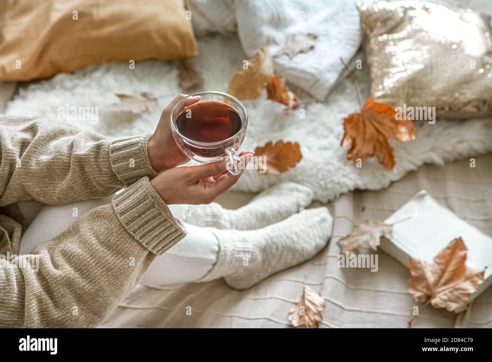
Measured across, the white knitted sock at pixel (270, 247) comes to 3.2 inches.
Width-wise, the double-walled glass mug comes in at 4.0 inches.
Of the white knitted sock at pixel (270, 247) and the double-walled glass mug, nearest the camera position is the double-walled glass mug.
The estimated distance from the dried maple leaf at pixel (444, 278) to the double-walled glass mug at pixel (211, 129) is 19.8 inches.
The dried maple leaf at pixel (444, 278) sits 44.5 inches from the camera.
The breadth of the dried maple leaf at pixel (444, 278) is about 5.0 inches.
